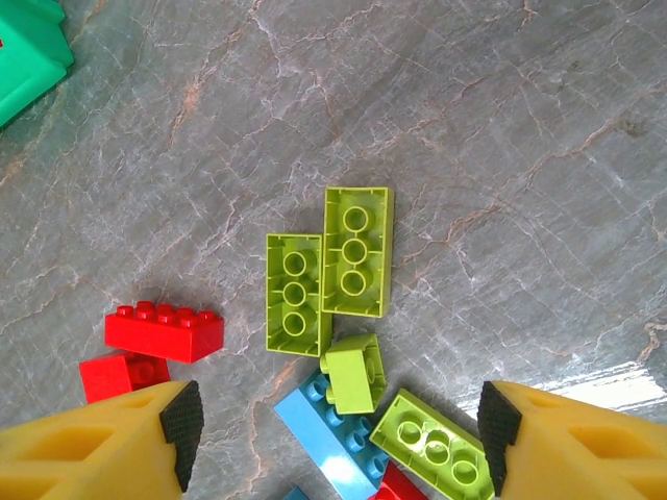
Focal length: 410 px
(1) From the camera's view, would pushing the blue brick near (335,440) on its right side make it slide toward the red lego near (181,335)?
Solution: Yes
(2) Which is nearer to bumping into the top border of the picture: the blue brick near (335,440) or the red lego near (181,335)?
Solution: The red lego
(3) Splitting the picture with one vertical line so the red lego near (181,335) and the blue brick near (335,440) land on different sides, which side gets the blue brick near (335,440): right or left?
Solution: Right
